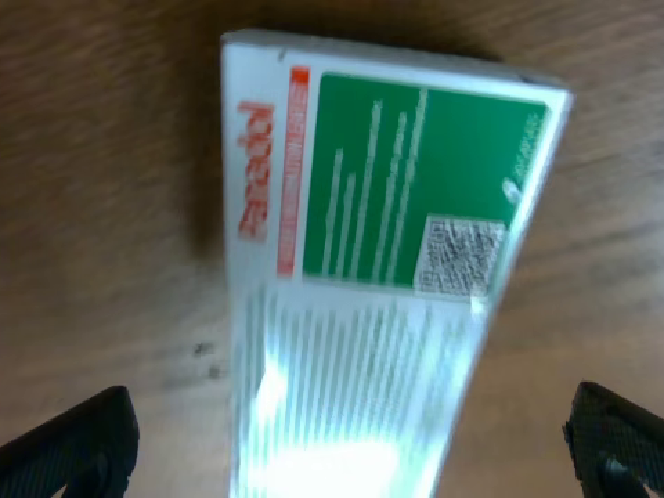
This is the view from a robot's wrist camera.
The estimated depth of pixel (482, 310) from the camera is 8 centimeters.
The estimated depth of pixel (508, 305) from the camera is 11 centimeters.
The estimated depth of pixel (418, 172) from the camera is 7 centimeters.
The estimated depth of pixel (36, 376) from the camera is 14 centimeters.
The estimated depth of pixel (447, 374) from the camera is 9 centimeters.
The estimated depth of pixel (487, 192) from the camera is 7 centimeters.
